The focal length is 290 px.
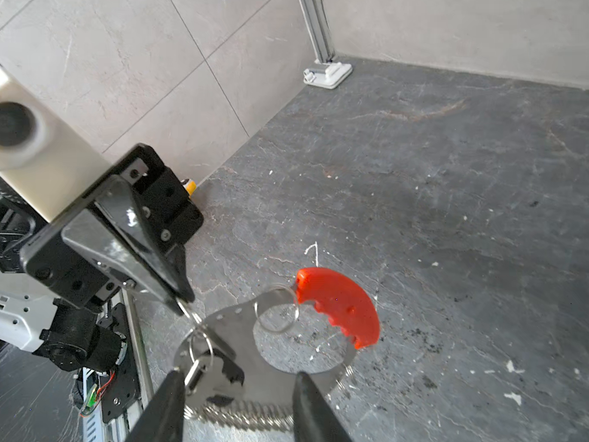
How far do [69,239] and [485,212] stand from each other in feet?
1.432

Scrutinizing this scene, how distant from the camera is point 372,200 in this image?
0.471 m

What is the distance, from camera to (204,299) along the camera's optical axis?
480 mm

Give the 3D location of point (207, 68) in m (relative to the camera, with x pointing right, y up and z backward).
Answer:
(-0.207, 0.334, -0.646)

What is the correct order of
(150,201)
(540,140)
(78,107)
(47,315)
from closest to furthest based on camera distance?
(150,201) → (47,315) → (540,140) → (78,107)

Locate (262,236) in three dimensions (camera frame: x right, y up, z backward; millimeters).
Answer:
(-62, -26, -512)

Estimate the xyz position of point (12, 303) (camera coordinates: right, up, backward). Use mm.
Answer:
(-381, -106, -326)

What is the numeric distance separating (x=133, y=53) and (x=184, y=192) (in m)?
0.519

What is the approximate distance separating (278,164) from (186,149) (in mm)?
265

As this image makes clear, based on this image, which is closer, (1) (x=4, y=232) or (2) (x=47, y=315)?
(1) (x=4, y=232)

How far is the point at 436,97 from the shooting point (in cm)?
54.2

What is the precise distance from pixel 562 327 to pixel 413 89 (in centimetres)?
40.6

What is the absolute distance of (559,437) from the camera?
11.05 inches

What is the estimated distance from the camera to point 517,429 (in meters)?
0.289

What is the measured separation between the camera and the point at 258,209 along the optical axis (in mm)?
551

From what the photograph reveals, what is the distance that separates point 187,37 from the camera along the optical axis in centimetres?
59.3

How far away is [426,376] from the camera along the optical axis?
1.072 ft

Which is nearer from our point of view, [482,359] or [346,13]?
[482,359]

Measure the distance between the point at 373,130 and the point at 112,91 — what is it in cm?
52.9

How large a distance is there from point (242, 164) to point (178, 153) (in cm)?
18.2

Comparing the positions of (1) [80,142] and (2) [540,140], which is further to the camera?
(2) [540,140]

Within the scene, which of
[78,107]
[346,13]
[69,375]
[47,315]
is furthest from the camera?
[346,13]

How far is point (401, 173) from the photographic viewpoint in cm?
48.0
